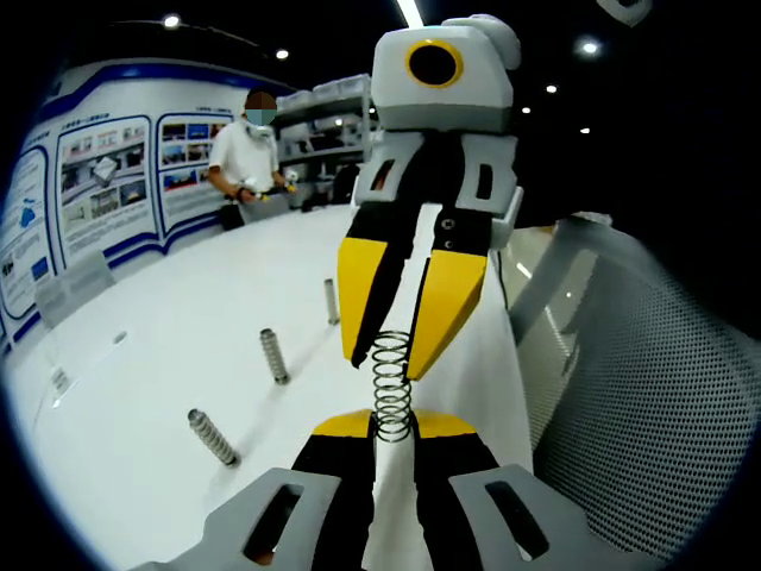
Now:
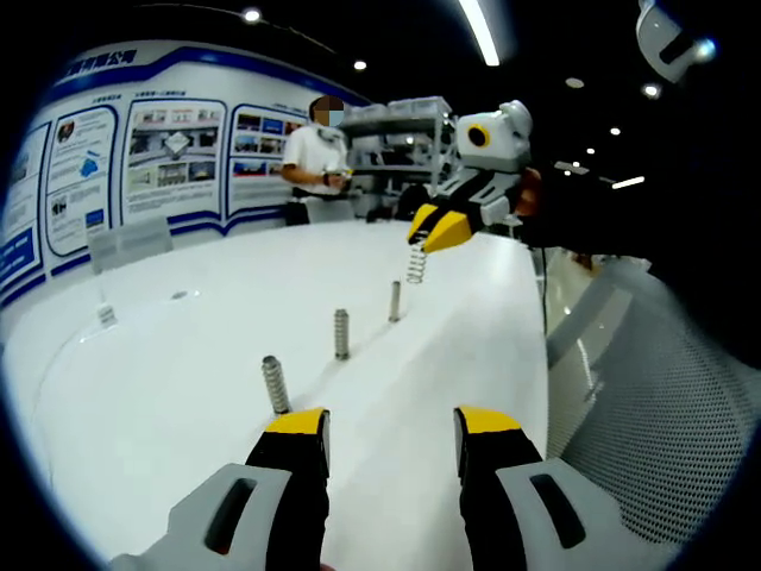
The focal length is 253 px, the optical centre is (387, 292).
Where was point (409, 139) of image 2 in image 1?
[338, 121]
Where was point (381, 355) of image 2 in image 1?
[324, 368]
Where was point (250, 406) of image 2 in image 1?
[199, 459]
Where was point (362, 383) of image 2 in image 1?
[308, 409]
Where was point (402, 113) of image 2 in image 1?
[328, 96]
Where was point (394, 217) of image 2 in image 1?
[330, 202]
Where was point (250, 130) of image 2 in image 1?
[176, 139]
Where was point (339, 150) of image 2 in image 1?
[270, 147]
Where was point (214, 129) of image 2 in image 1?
[140, 145]
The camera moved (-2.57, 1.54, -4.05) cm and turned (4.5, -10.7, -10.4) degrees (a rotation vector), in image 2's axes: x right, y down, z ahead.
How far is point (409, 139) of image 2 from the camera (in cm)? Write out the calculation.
In image 1: (338, 121)
Lens distortion: too large to triangulate
Depth ≈ 338.4 cm
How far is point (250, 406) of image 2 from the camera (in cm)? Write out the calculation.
In image 1: (199, 459)
Lens distortion: too large to triangulate
Depth ≈ 18.8 cm
